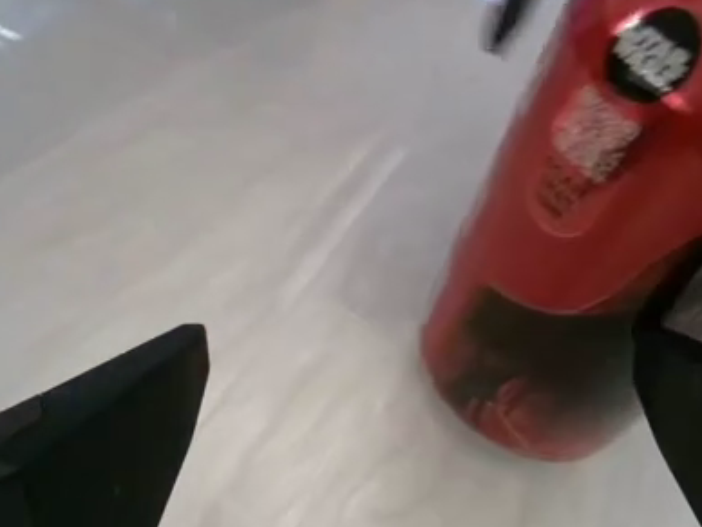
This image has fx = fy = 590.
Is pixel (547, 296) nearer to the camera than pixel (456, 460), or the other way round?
It's pixel (547, 296).
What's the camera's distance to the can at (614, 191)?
It's 9.8 cm away.
